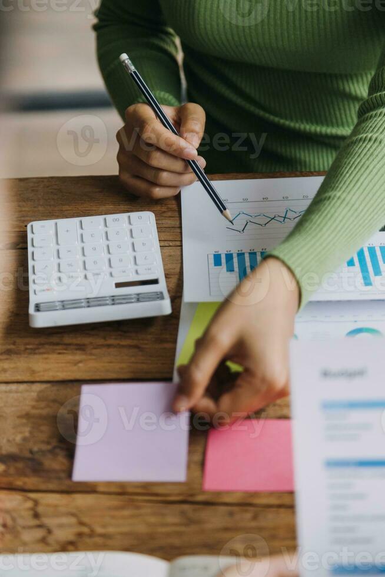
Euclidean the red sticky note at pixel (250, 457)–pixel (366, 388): 92 mm
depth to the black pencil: 764 mm
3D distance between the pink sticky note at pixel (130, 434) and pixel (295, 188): 312 mm
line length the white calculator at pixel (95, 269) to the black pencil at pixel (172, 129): 168 mm
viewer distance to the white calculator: 674 mm
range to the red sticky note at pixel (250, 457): 553 mm
